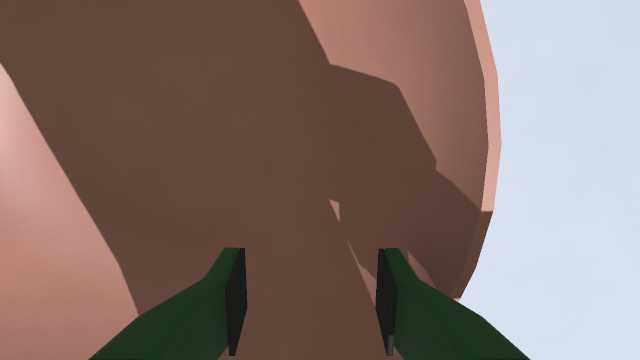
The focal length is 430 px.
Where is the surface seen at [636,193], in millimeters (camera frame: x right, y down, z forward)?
(119, 5, 160)

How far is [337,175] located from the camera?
0.14 meters

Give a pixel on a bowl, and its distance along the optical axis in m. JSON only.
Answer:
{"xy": [239, 162], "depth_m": 0.148}

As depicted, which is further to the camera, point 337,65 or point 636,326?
point 636,326

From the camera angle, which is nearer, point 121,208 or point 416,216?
point 416,216

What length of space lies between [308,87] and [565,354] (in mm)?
157

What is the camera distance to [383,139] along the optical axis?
0.426ft

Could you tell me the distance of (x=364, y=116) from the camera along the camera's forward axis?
5.19 inches

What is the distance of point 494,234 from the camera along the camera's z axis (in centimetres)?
16.4

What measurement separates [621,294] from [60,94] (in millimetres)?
223

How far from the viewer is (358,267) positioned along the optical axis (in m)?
0.14

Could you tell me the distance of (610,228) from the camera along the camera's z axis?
16.5 cm

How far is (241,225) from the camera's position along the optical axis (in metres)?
0.15

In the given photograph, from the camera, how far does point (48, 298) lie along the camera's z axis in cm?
14.6

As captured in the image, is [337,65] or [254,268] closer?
[337,65]

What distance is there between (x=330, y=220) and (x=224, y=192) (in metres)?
0.04

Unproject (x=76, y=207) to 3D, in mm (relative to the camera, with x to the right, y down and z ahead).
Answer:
(-86, 10, 150)

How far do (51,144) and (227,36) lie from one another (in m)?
0.07
